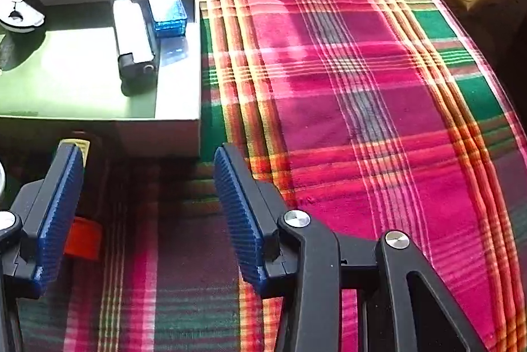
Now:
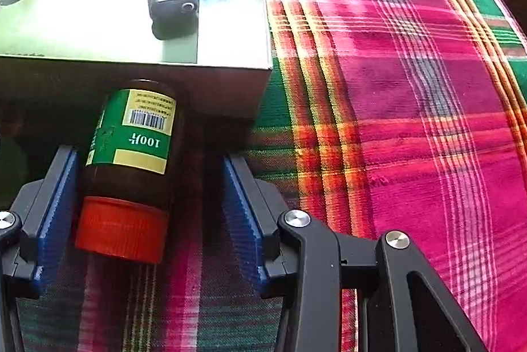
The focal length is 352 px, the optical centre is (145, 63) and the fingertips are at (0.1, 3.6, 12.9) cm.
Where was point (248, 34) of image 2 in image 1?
[193, 89]
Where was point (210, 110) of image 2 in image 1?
[162, 152]
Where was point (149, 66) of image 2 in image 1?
[115, 122]
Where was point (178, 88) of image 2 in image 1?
[133, 137]
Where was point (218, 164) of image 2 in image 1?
[172, 190]
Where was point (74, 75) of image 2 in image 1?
[60, 131]
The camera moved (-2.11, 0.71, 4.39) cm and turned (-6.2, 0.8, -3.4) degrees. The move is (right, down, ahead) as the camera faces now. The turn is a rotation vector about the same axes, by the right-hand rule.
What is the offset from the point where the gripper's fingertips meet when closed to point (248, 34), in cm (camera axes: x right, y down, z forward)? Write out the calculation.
Same point in image 1: (193, 89)
Lens distortion: small
Without the rotation = (193, 89) rotated by (6.2, -0.8, 3.4) degrees = (187, 54)
Parallax in x = 187 - 248 = -61 px
Pixels from centre = 187 - 145 = 42 px
Depth = (focal length * move right - pixels from centre * move ahead) / parallax = (352 * (-2.11) - 42 * 4.39) / (-61) = (-742.72 - 184.38) / (-61) = -927.1 / (-61) = 15.2 cm
Right of the camera ~ 4.6 cm
Down from the camera ~ -1.3 cm
From the fingertips = (right, down, depth) - fingertips = (4.6, -1.3, 15.2) - (0.1, 3.6, 12.9) = (4.5, -4.9, 2.3) cm
Between the fingers? no
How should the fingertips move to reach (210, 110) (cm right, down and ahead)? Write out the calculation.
Same point in image 1: (162, 152)
Lens distortion: small
Without the rotation = (162, 152) rotated by (6.2, -0.8, 3.4) degrees = (153, 113)
Parallax in x = 153 - 210 = -57 px
Pixels from centre = 153 - 145 = 8 px
Depth = (focal length * move right - pixels from centre * move ahead) / parallax = (352 * (-2.11) - 8 * 4.39) / (-57) = (-742.72 - 35.12) / (-57) = -777.84 / (-57) = 13.6 cm
Right of the camera = (x - centre x) * depth / focal length = (210 - 145) * 13.6 / 352 = 2.5 cm
Down from the camera = (y - centre y) * depth / focal length = (110 - 63) * 13.6 / 352 = 1.8 cm
From the fingertips = (right, down, depth) - fingertips = (2.5, 1.8, 13.6) - (0.1, 3.6, 12.9) = (2.4, -1.8, 0.7) cm
Between the fingers? maybe
